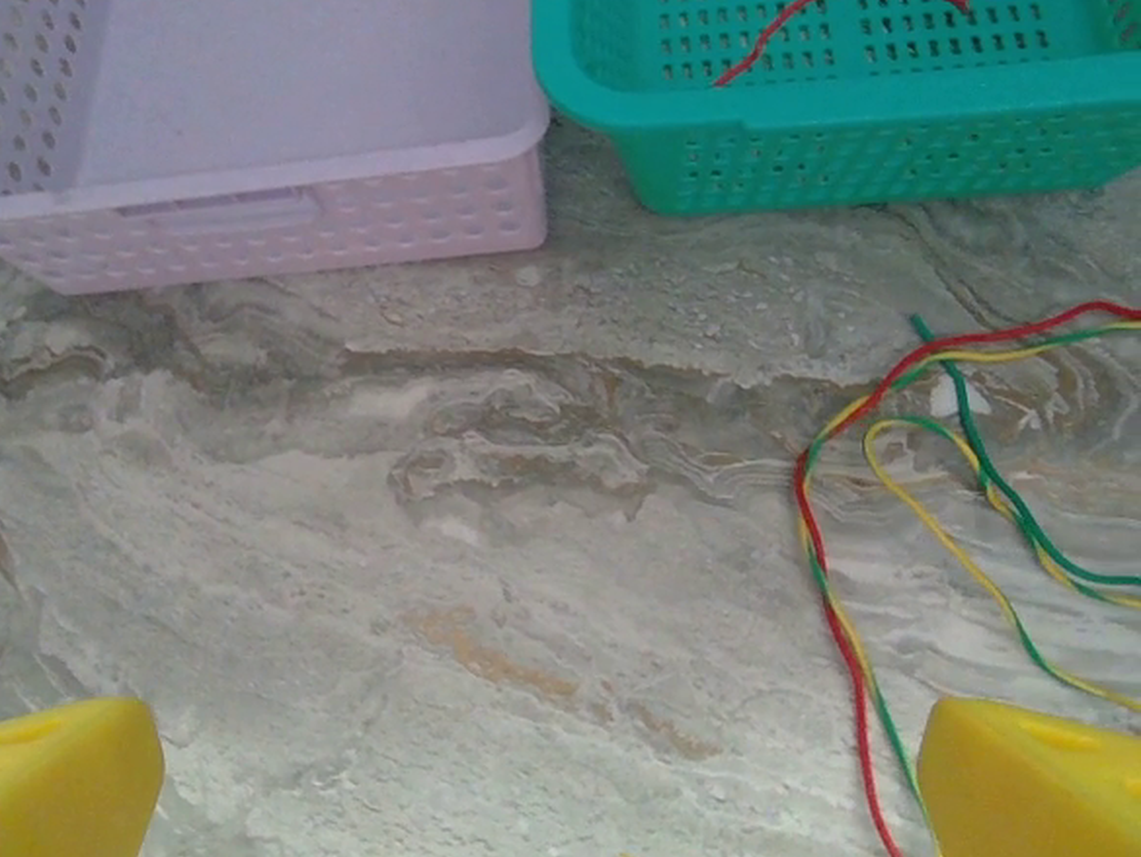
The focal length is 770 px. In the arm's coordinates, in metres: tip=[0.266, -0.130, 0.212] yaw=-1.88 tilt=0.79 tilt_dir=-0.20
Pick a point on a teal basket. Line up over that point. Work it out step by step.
Teal basket: pixel (888, 94)
Spot straight below the gripper: (598, 734)
Gap right in the image ≈ 0.093 m
Gap up in the image ≈ 0.172 m
Image right, in the arm's axes = (cos(yaw), sin(yaw)) = (cos(-1.88), sin(-1.88)) = (-0.304, -0.953)
Image up, in the arm's axes = (-sin(yaw), cos(yaw)) = (0.953, -0.304)
Move = gap right · image right + gap up · image up = 0.093 · (-0.304, -0.953) + 0.172 · (0.953, -0.304) = (0.136, -0.141) m
Target = tip + move = (0.266, -0.130) + (0.136, -0.141) = (0.402, -0.271) m
Length of the move = √(0.136² + (-0.141)²) = 0.196 m
Lined up already (within 0.02 m)? 0.196 ≥ 0.02, so no
